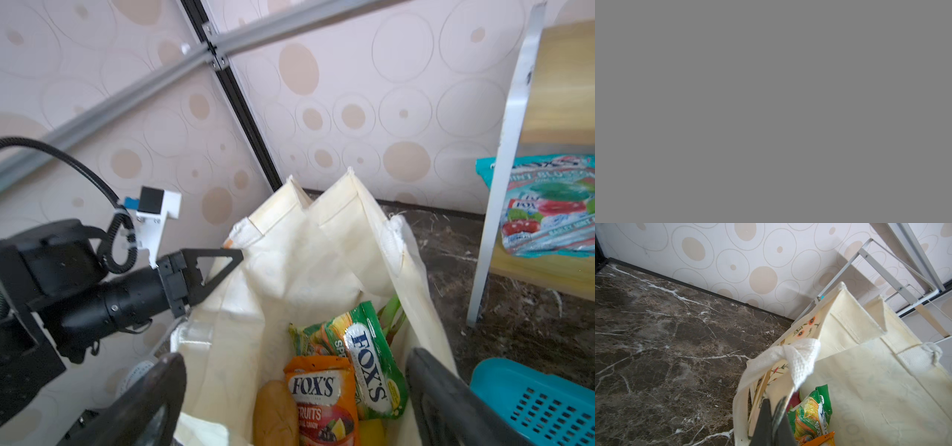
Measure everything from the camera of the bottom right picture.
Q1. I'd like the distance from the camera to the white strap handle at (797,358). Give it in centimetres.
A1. Maybe 8.0 cm.

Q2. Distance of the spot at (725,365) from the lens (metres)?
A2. Depth: 0.327 m.

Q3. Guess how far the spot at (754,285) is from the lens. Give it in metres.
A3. 0.470 m or so.

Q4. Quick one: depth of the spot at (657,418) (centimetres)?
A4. The depth is 21.9 cm.

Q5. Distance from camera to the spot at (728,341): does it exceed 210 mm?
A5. Yes

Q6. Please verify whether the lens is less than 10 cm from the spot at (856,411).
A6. No

